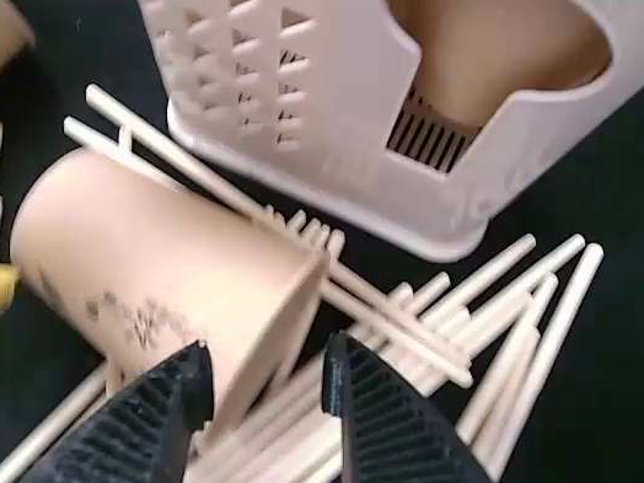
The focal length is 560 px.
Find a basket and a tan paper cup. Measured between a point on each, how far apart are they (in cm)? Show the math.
Basket: pixel (291, 89), depth: about 17.6 cm
Tan paper cup: pixel (153, 269), depth: about 16.1 cm
Offset in the image plane: about 7.1 cm
Depth offset = 17.6 - 16.1 = 1.5 cm
Distance = sqrt(offset in the image plane^2 + depth offset^2) = sqrt(7.1^2 + 1.5^2) = 7.3 cm
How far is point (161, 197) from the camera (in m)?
0.18
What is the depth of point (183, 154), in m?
0.24
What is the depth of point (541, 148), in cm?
15.4
